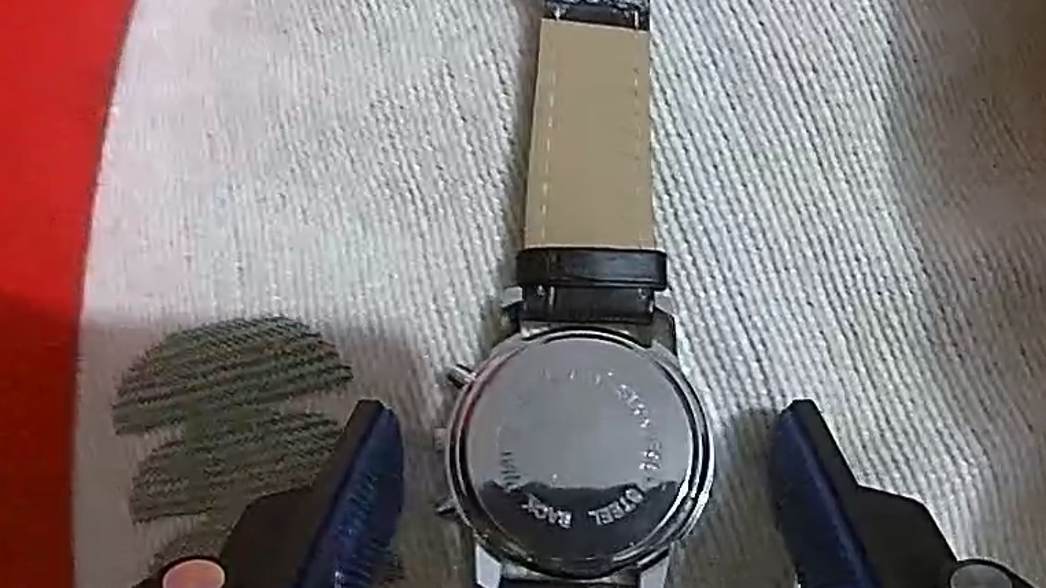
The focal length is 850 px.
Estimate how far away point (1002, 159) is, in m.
0.124
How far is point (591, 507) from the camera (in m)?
0.111
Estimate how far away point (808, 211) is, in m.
0.128
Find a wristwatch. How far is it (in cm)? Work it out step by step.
Location: (576, 444)
Endpoints: (448, 504), (697, 517)
Apparent span = sqrt((697 - 448)**2 + (517 - 504)**2) = 249 px
True span ~ 3.5 cm
Distance = focal length * true span / apparent span = 850 * 3.5 / 249 = 11.9 cm
